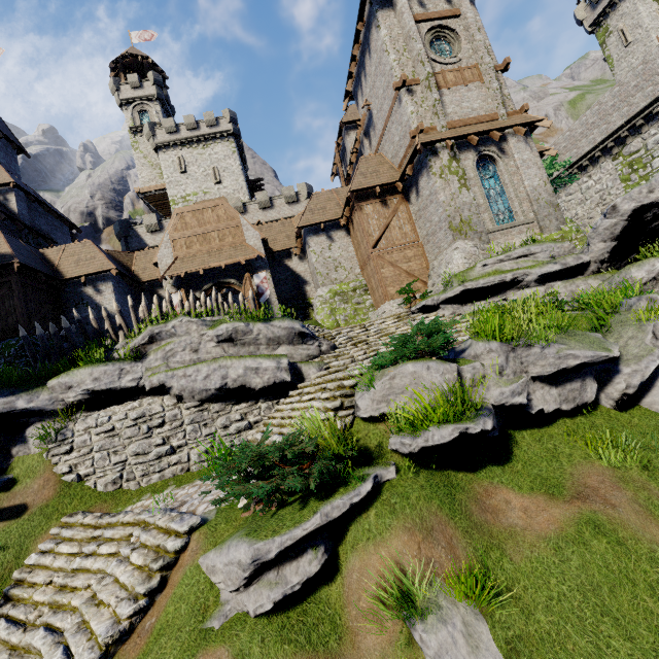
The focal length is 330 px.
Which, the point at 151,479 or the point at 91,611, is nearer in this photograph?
the point at 91,611

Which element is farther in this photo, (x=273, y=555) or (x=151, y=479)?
(x=151, y=479)

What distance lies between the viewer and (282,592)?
4750mm

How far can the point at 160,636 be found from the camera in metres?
4.96

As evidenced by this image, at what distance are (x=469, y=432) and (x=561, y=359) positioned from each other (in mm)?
2779

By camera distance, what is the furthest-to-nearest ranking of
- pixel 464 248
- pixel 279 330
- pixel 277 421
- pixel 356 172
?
1. pixel 356 172
2. pixel 464 248
3. pixel 279 330
4. pixel 277 421

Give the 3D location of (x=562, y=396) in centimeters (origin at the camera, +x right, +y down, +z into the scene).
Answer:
(492, 142, 696)

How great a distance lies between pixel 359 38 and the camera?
64.0 feet

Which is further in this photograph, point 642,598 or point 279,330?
point 279,330

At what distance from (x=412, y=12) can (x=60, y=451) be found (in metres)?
25.3

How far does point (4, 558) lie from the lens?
8.28 meters

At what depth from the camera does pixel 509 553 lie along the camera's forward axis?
16.7ft

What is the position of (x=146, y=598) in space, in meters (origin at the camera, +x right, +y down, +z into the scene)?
(-3.06, 4.51, 5.52)

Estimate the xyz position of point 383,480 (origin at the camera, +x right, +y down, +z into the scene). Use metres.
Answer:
(0.96, 2.69, 5.87)

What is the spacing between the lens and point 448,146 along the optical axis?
629 inches

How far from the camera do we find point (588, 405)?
7.11 metres

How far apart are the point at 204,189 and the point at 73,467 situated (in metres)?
39.6

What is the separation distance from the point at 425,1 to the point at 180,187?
34026 mm

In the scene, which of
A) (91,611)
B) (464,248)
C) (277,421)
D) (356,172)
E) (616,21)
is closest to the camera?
(91,611)

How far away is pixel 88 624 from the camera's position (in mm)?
5754

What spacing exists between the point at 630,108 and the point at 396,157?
52.5 feet

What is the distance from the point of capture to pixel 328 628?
15.5ft

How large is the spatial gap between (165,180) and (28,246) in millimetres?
26217
